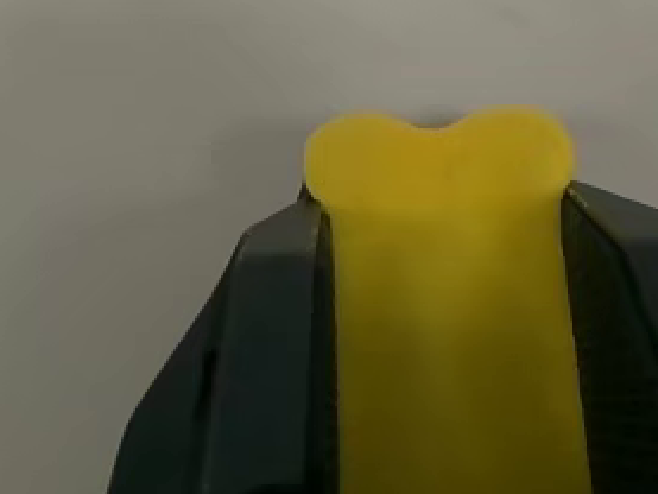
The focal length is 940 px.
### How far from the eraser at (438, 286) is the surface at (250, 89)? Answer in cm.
The 3D distance between the surface at (250, 89) and the eraser at (438, 286) comes to 3.8 centimeters.

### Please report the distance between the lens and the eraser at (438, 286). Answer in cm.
The photo places the eraser at (438, 286) at a depth of 9.2 centimeters.

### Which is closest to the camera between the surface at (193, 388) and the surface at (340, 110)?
Of the surface at (193, 388) and the surface at (340, 110), the lower depth value goes to the surface at (193, 388).

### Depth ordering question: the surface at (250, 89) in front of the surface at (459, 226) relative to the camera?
no

